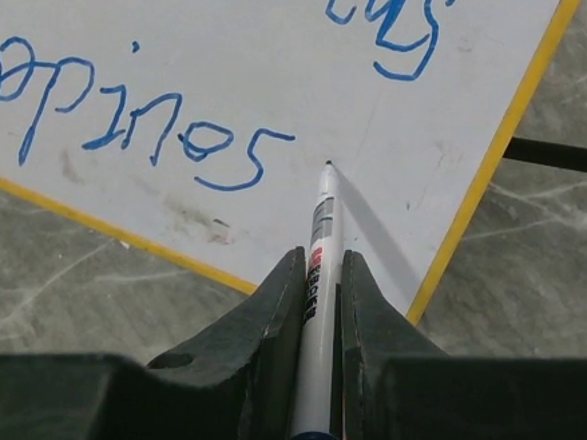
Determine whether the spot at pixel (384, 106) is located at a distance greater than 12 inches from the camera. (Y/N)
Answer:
N
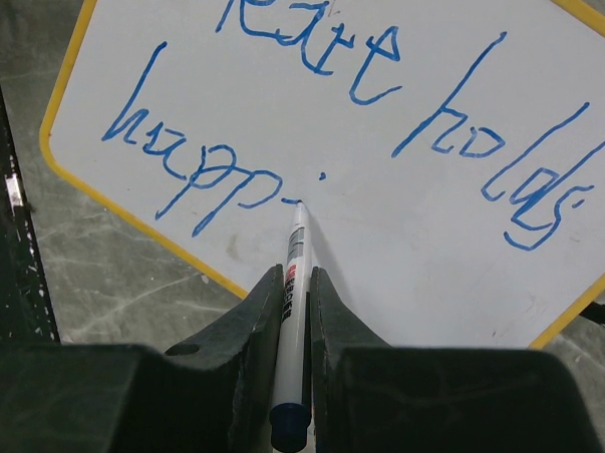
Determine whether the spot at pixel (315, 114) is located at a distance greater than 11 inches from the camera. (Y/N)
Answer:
N
